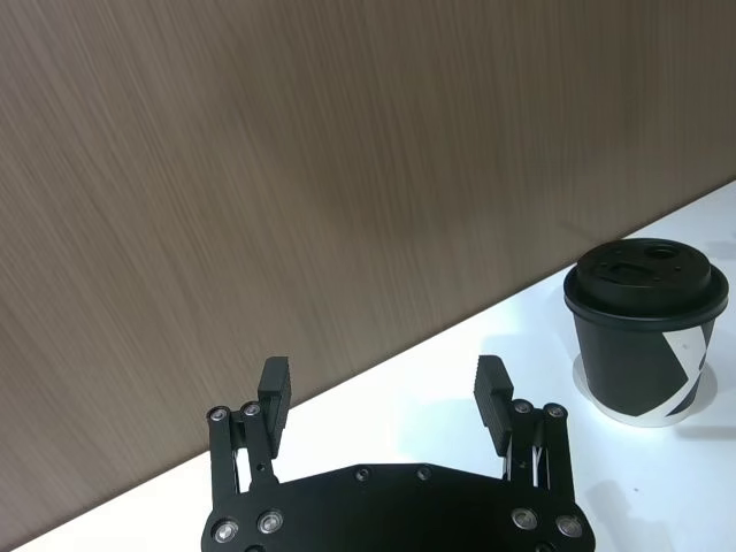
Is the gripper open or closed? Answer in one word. Open
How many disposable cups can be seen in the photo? One cup
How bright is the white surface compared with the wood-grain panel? The white surface is much brighter than the wood-grain panel, and parts of it look washed out.
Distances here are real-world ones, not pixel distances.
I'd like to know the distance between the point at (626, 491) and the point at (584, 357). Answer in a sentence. Measured in 3D, the distance from the point at (626, 491) to the point at (584, 357) is 3.3 inches.
